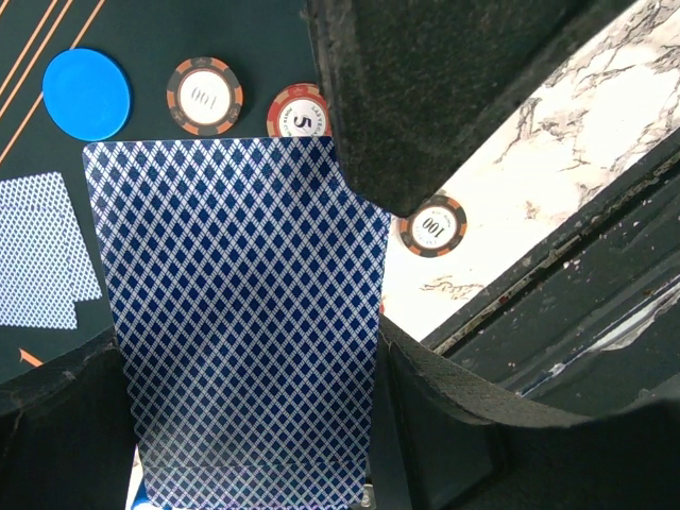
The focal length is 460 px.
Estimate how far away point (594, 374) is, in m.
0.324
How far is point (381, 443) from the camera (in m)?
0.112
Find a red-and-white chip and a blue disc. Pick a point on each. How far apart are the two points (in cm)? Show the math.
Red-and-white chip: pixel (299, 112), depth ≈ 25.4 cm
Blue disc: pixel (85, 84), depth ≈ 25.7 cm
Offset in the image plane ≈ 12.1 cm
Depth offset = 25.7 - 25.4 = 0.3 cm
Straight-line distance = √(offset in the image plane² + depth offset²) = √(12.1² + 0.3²) = 12.1 cm
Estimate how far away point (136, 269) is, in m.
0.104
